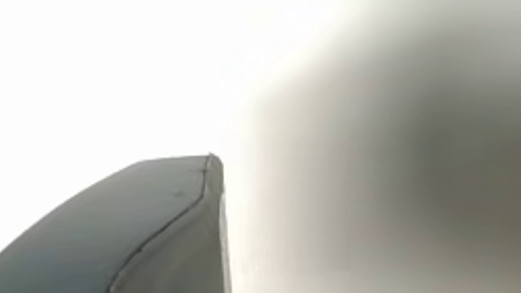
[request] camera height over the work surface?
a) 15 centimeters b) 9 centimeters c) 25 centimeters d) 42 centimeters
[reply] c) 25 centimeters
